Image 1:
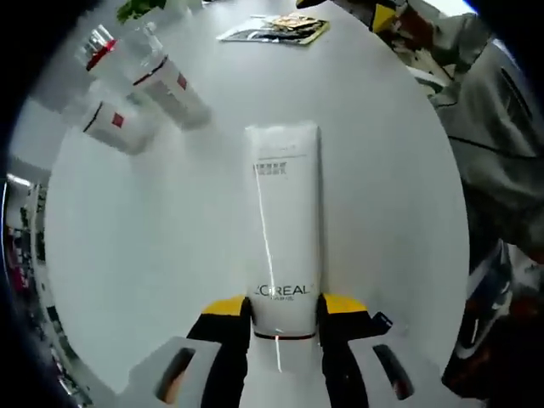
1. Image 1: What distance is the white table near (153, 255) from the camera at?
136 millimeters
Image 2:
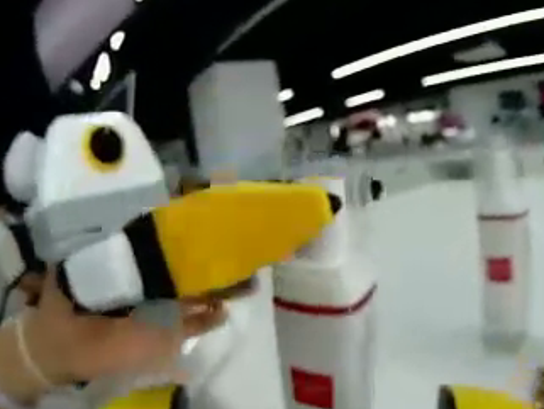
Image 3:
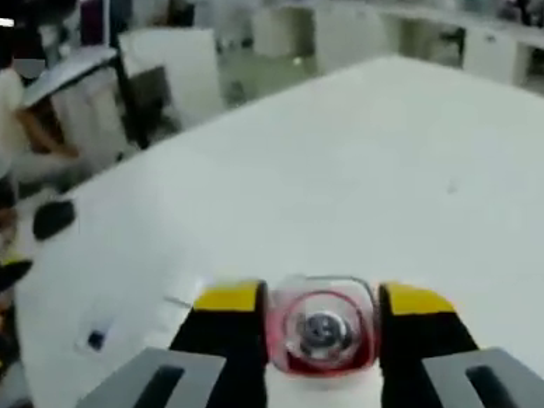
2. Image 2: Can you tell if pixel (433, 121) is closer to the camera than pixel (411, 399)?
no
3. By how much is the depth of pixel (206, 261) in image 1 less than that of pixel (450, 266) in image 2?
197 millimeters
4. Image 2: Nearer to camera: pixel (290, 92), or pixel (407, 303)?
pixel (407, 303)
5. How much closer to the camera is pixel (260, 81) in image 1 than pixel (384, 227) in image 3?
184 millimeters
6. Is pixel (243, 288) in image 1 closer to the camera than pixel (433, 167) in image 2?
yes
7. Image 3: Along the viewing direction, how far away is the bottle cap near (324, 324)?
98 millimeters
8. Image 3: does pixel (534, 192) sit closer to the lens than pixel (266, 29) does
yes
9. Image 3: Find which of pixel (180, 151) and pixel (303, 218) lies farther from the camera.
pixel (180, 151)
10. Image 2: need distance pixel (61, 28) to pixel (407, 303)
1113 millimeters
